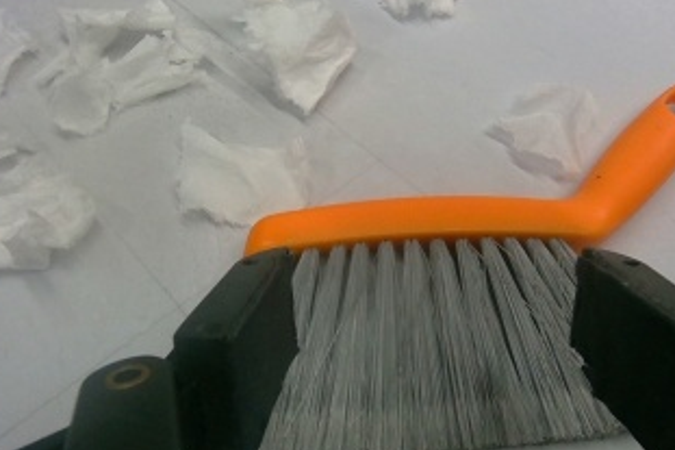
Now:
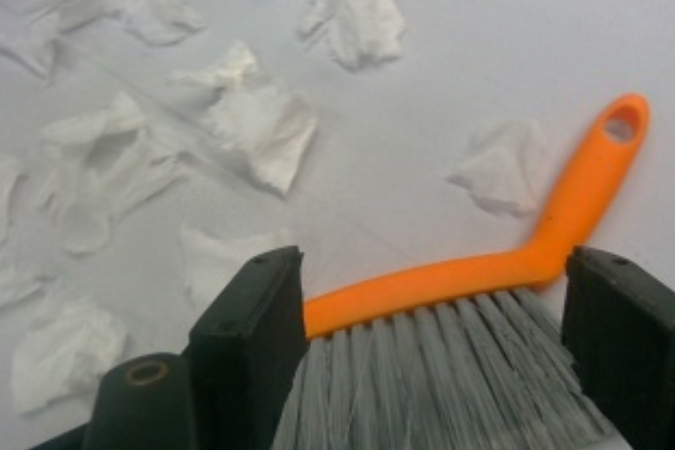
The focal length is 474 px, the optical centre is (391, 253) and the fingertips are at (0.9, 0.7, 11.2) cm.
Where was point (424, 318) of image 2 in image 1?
[440, 252]
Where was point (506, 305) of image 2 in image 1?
[539, 256]
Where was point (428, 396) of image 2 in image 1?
[431, 336]
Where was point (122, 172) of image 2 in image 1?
[136, 60]
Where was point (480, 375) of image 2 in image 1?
[498, 326]
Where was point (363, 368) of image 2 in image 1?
[359, 290]
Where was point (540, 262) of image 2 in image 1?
[584, 216]
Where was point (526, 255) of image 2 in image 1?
[569, 206]
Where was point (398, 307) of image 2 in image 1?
[413, 233]
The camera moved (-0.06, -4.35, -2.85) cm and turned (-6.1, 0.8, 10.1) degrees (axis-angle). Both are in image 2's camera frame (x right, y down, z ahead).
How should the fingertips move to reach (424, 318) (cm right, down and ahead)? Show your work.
Match in image 1: (440, 252)
Lens distortion: small
Corrected for the turn = (440, 252) rotated by (6.1, -0.8, -10.1) degrees = (428, 194)
Disparity in y = 194 − 318 = -124 px
Pixels from centre = 194 − 253 = -59 px
Depth = (focal length × move down − pixels from centre × move ahead) ÷ disparity = (474 × (-4.35) − (-59) × (-2.85)) ÷ (-124) = (-2061.9 − 168.15) ÷ (-124) = -2230.05 ÷ (-124) = 18.0 cm
Right of the camera = (x − centre x) × depth ÷ focal length = (424 − 391) × 18.0 ÷ 474 = 1.3 cm
Down from the camera = (y − centre y) × depth ÷ focal length = (318 − 253) × 18.0 ÷ 474 = 2.5 cm
From the fingertips = (right, down, depth) − fingertips = (1.3, 2.5, 18.0) − (0.9, 0.7, 11.2) = (0.4, 1.8, 6.8) cm
Is that point where the fingertips would close? no
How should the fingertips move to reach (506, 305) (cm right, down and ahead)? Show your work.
Match in image 1: (539, 256)
Lens distortion: small
Corrected for the turn = (539, 256) rotated by (6.1, -0.8, -10.1) degrees = (527, 180)
Disparity in y = 180 − 305 = -125 px
Pixels from centre = 180 − 253 = -73 px
Depth = (focal length × move down − pixels from centre × move ahead) ÷ disparity = (474 × (-4.35) − (-73) × (-2.85)) ÷ (-125) = (-2061.9 − 208.05) ÷ (-125) = -2269.95 ÷ (-125) = 18.2 cm
Right of the camera = (x − centre x) × depth ÷ focal length = (506 − 391) × 18.2 ÷ 474 = 4.4 cm
Down from the camera = (y − centre y) × depth ÷ focal length = (305 − 253) × 18.2 ÷ 474 = 2.0 cm
From the fingertips = (right, down, depth) − fingertips = (4.4, 2.0, 18.2) − (0.9, 0.7, 11.2) = (3.5, 1.3, 7.0) cm
Is that point where the fingertips would close? no
